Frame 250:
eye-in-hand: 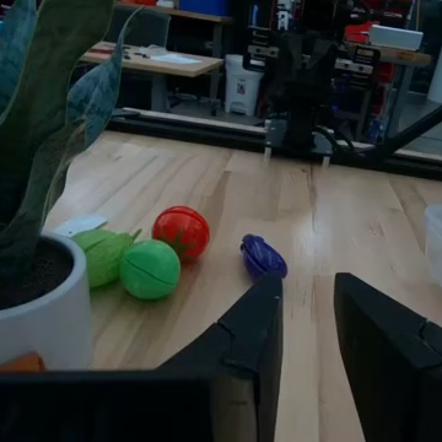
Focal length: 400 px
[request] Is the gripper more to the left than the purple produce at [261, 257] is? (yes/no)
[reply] no
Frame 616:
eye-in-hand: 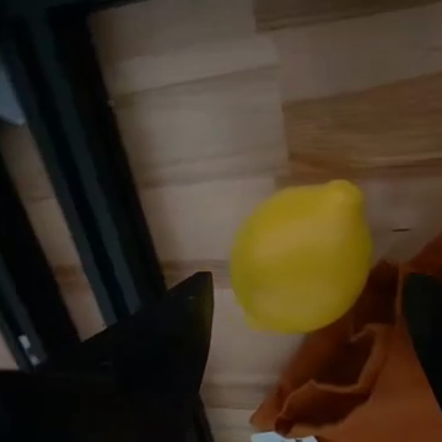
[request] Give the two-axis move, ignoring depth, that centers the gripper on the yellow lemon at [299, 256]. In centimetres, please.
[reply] left 0.3 centimetres, up 0.8 centimetres
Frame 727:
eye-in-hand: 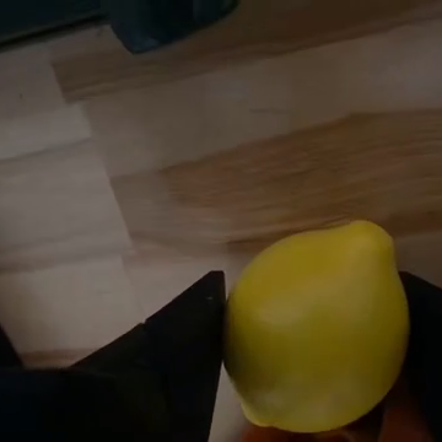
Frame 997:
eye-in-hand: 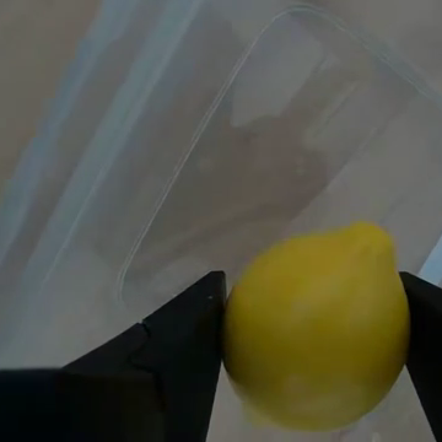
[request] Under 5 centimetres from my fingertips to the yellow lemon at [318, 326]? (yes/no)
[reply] yes
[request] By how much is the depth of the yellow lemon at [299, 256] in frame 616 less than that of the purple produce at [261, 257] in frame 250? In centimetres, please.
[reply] 25.6 centimetres
